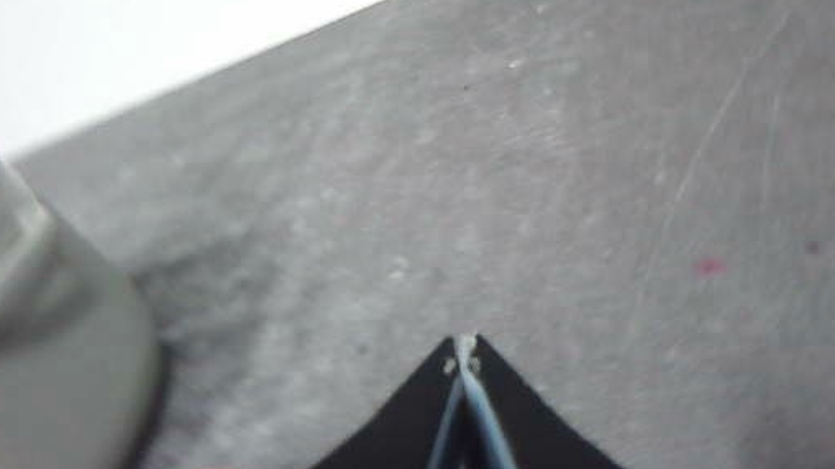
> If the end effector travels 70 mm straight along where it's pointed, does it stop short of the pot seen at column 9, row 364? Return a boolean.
true
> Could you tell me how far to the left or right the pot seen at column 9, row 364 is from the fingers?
173 mm left
